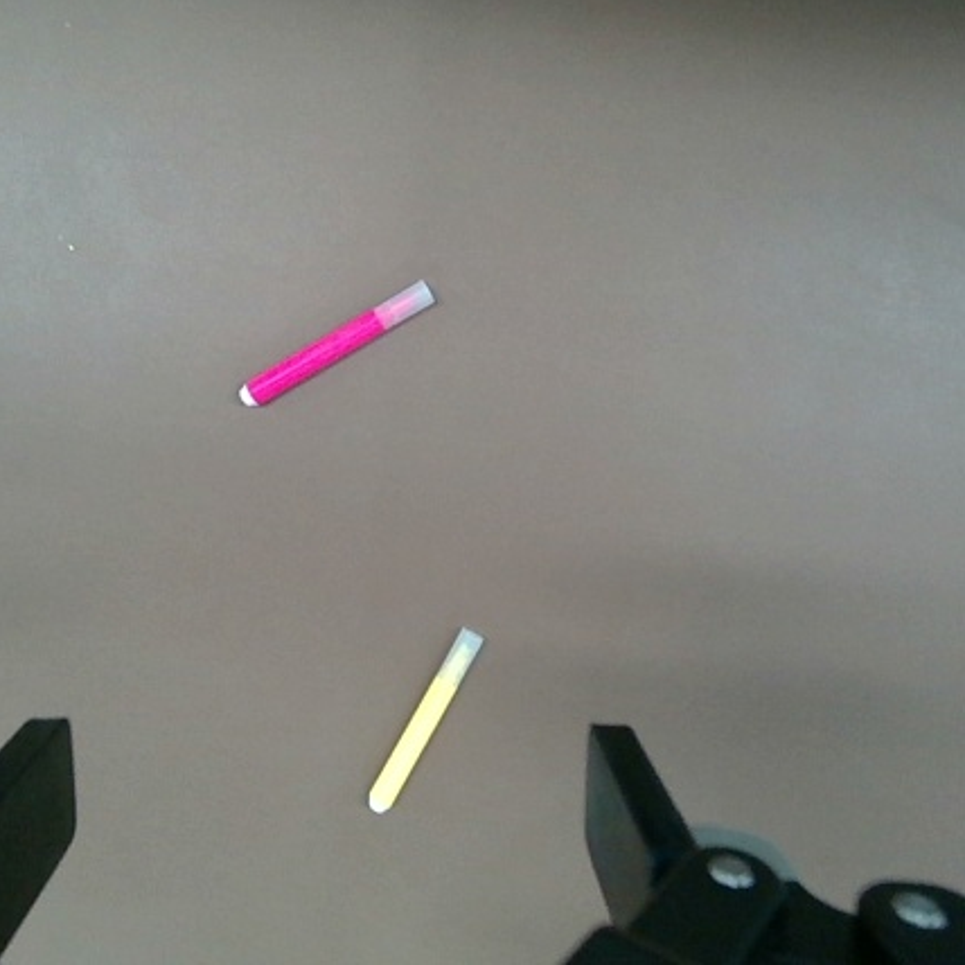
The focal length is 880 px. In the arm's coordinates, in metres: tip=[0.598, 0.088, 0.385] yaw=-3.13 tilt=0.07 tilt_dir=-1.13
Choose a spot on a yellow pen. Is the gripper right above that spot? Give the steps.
Yellow pen: pixel (425, 722)
Spot straight below the gripper: (393, 488)
Offset right in the image ≈ 0.017 m
Offset up in the image ≈ -0.151 m
Image right, in the arm's axes = (cos(yaw), sin(yaw)) = (cos(-3.13), sin(-3.13)) = (-1.000, -0.012)
Image up, in the arm's axes = (-sin(yaw), cos(yaw)) = (0.012, -1.000)
Move = offset right · image right + offset up · image up = 0.017 · (-1.000, -0.012) + (-0.151) · (0.012, -1.000) = (-0.019, 0.151) m
Goal = tip + move = (0.598, 0.088) + (-0.019, 0.151) = (0.579, 0.239) m
Length of the move = √((-0.019)² + 0.151²) = 0.152 m
Lined up (within 0.02 m)? 0.152 ≥ 0.02, so no
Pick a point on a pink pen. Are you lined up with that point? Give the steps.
Pink pen: pixel (337, 343)
Spot straight below the gripper: (393, 488)
Offset right in the image ≈ -0.033 m
Offset up in the image ≈ 0.092 m
Image right, in the arm's axes = (cos(yaw), sin(yaw)) = (cos(-3.13), sin(-3.13)) = (-1.000, -0.012)
Image up, in the arm's axes = (-sin(yaw), cos(yaw)) = (0.012, -1.000)
Move = offset right · image right + offset up · image up = -0.033 · (-1.000, -0.012) + 0.092 · (0.012, -1.000) = (0.034, -0.092) m
Goal = tip + move = (0.598, 0.088) + (0.034, -0.092) = (0.632, -0.004) m
Length of the move = √(0.034² + (-0.092)²) = 0.098 m
Lined up (within 0.02 m)? 0.098 ≥ 0.02, so no
